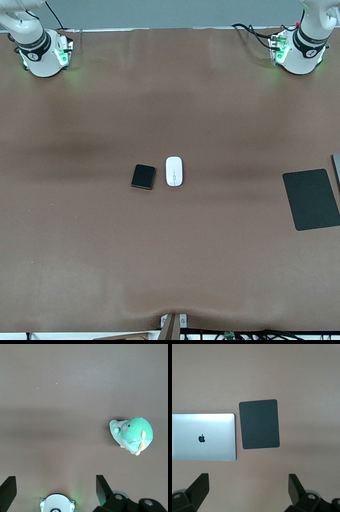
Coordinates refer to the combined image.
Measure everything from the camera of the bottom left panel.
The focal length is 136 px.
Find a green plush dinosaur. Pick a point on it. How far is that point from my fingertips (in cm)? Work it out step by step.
Where the fingertips would meet: at (56, 477), depth: about 16.4 cm
Green plush dinosaur: at (132, 434), depth: about 44.5 cm
Ahead = object depth - fingertip depth = 44.5 - 16.4 = 28.1 cm
Right of the fingertips: about 23.4 cm
Down from the fingertips: about -4.0 cm
Distance = sqrt(ahead^2 + right^2 + down^2) = sqrt(28.1^2 + 23.4^2 + (-4.0)^2) = 36.8 cm
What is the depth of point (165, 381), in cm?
55.3
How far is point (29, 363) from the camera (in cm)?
55.6
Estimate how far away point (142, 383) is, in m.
0.559
